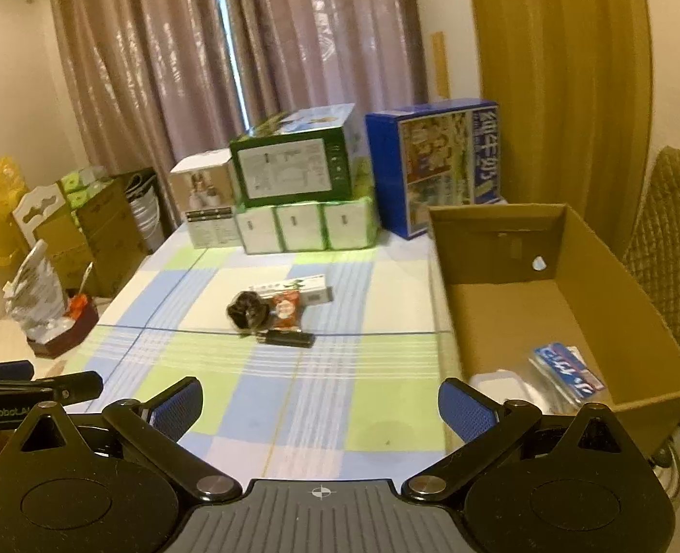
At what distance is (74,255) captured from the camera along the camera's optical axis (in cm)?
108.9

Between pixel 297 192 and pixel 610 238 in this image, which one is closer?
pixel 297 192

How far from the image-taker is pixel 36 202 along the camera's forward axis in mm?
1174

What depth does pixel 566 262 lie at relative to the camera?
0.45 metres

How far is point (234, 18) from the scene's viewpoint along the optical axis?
121.9 centimetres

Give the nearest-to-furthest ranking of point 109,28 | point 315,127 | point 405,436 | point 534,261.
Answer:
point 405,436, point 534,261, point 315,127, point 109,28

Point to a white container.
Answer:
(498, 378)

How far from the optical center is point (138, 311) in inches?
22.93

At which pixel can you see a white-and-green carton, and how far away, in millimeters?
(296, 290), 529 millimeters

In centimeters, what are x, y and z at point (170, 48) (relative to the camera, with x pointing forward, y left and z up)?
(130.7, 76.5, 107.4)

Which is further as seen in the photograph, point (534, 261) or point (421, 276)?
point (421, 276)

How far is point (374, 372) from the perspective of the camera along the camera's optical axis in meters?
0.42

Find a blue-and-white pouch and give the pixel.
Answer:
(565,369)

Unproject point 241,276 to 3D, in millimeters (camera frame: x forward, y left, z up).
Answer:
(631, 175, 1)

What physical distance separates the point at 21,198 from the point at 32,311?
0.59 metres

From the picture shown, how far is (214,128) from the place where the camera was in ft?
5.04

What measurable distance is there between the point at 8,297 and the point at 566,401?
1448 mm

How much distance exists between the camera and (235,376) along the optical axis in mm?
436

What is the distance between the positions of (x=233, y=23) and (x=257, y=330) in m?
1.41

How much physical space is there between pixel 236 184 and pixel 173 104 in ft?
3.86

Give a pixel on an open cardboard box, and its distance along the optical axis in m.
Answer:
[613,268], 0.324 m
